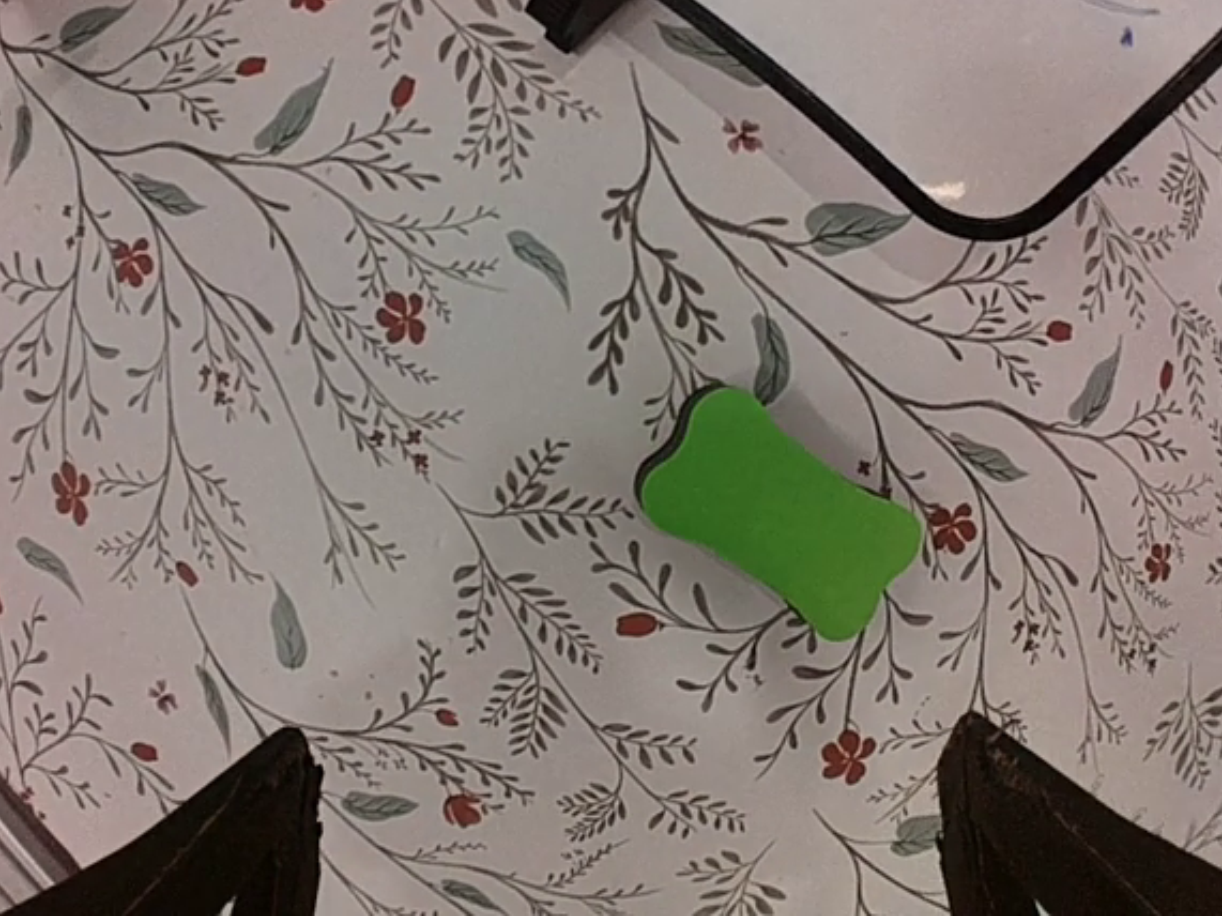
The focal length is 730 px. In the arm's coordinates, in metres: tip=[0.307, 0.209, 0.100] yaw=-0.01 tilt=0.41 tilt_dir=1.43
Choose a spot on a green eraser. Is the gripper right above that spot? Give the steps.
Green eraser: at (728, 486)
Spot straight below the gripper: (608, 585)
Gap right in the image ~ 0.029 m
Gap up in the image ~ 0.028 m
Image right, in the arm's axes = (cos(yaw), sin(yaw)) = (cos(-0.01), sin(-0.01)) = (1.000, -0.010)
Image up, in the arm's axes = (-sin(yaw), cos(yaw)) = (0.010, 1.000)
Move = gap right * image right + gap up * image up = 0.029 * (1.000, -0.010) + 0.028 * (0.010, 1.000) = (0.029, 0.028) m
New position = tip + move = (0.307, 0.209) + (0.029, 0.028) = (0.336, 0.237) m
Length of the move = sqrt(0.029**2 + 0.028**2) = 0.040 m
Lined up (within 0.02 m)? 0.040 >= 0.02, so no
